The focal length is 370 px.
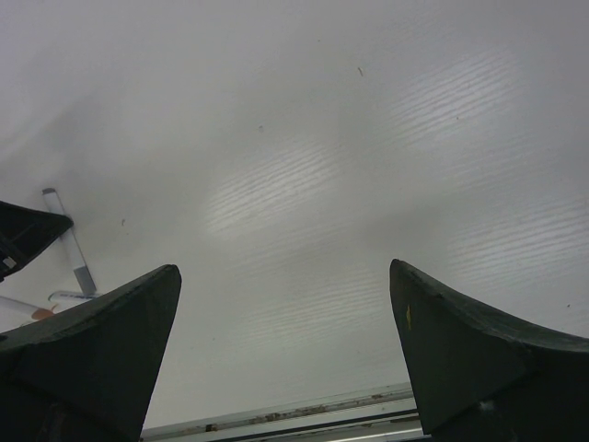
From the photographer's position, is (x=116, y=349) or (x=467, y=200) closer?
(x=116, y=349)

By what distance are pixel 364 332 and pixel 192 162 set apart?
8.28 inches

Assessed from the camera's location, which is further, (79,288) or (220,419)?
(79,288)

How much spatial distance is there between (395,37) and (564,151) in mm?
139

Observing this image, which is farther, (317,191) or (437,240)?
(317,191)

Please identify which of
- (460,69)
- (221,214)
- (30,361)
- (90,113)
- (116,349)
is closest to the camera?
(30,361)

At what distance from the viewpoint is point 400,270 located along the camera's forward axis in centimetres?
13.3

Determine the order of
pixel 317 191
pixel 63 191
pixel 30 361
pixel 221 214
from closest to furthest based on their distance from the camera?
1. pixel 30 361
2. pixel 317 191
3. pixel 221 214
4. pixel 63 191

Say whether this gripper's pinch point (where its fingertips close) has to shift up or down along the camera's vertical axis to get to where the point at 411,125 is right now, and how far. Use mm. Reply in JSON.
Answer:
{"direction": "up", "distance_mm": 91}

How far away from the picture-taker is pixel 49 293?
0.408 meters

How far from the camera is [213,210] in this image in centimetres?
32.7

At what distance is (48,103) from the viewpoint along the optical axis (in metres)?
0.369

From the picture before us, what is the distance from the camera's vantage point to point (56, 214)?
387 mm

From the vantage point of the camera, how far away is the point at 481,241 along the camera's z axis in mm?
263

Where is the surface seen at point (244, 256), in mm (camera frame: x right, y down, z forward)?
(-46, 29, 325)

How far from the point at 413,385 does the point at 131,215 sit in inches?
12.52

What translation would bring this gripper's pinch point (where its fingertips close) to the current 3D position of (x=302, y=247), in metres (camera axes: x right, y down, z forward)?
(0.010, 0.001, 0.157)

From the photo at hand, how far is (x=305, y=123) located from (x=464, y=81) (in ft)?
0.388

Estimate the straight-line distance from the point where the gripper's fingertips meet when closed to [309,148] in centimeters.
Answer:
16.4

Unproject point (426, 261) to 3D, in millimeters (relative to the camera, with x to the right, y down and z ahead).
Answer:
(99, 29, 277)

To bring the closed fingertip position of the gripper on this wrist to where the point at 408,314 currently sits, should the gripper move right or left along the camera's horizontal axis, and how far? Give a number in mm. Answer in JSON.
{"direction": "right", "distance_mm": 43}

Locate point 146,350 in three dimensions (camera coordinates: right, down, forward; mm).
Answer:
(-48, 41, 116)

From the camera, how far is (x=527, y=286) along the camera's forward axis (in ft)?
0.845

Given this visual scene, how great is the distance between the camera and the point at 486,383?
0.238 feet

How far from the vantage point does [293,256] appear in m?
0.310

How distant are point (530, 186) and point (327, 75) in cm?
16.7

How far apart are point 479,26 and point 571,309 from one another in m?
0.206
